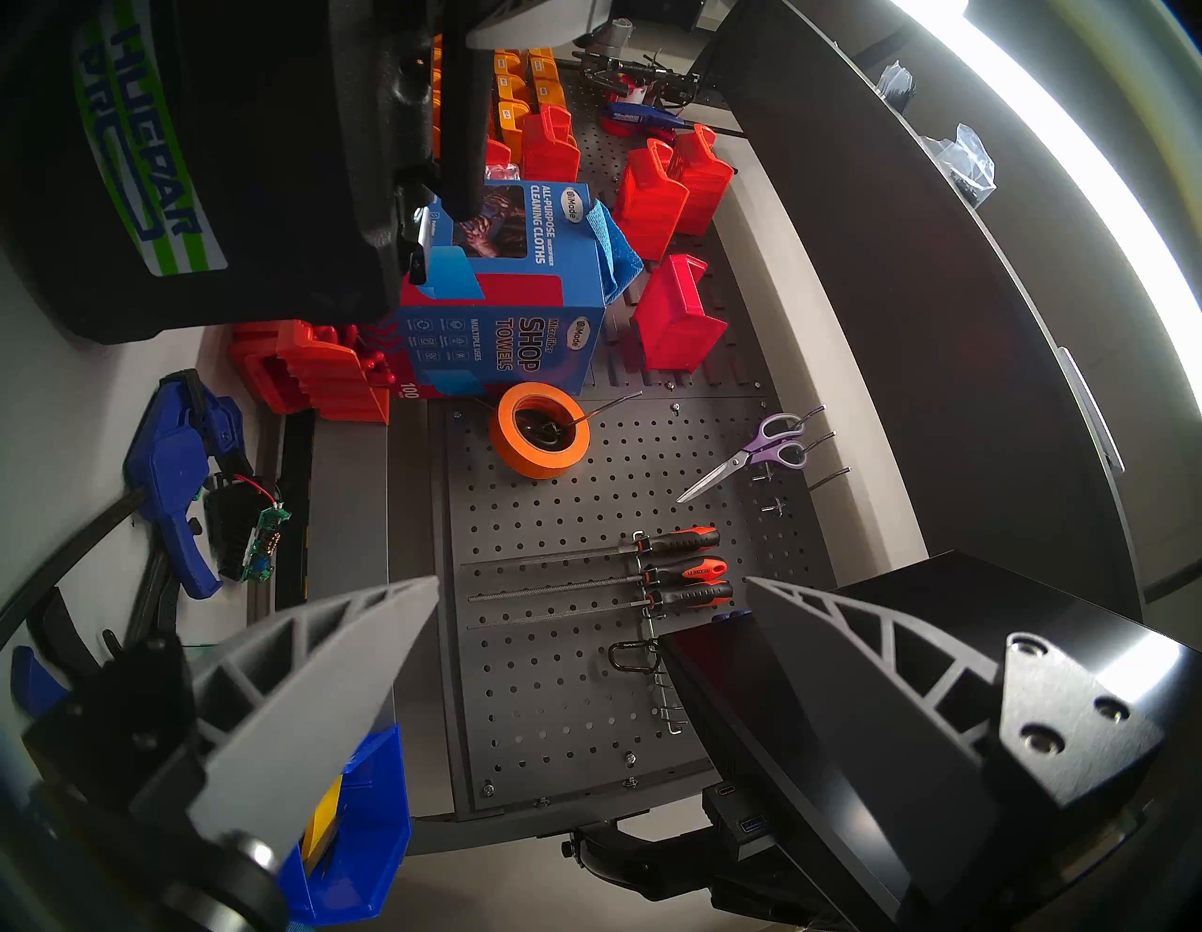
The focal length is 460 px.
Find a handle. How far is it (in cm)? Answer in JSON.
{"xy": [695, 539], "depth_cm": 54.7}
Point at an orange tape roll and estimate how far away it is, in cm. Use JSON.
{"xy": [523, 457], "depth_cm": 50.9}
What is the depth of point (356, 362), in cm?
39.9
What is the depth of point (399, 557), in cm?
50.2
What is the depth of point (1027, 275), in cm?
72.3
